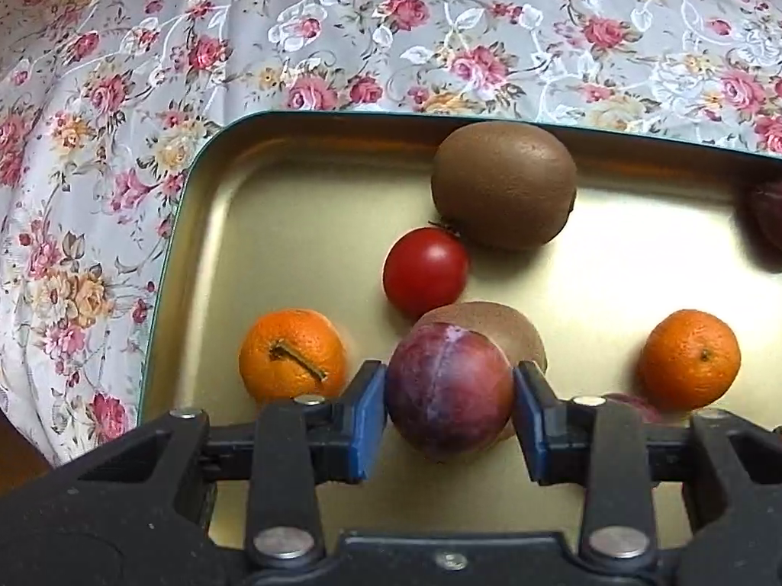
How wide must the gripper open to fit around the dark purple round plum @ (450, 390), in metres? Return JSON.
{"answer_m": 0.035}

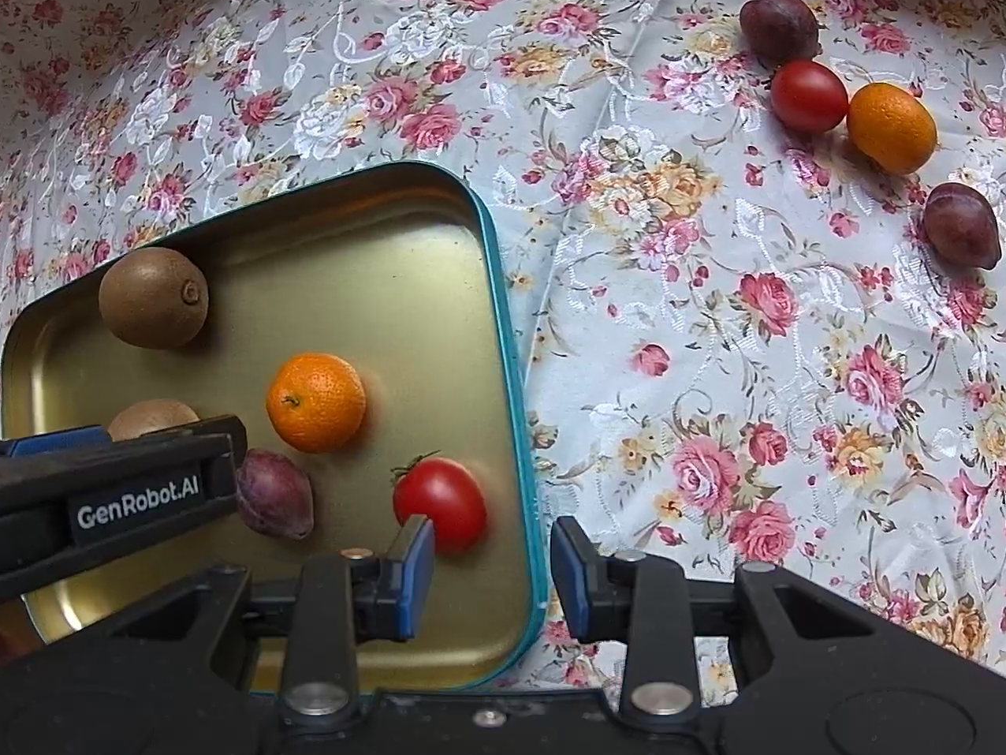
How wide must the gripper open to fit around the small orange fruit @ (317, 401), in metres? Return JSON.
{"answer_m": 0.041}

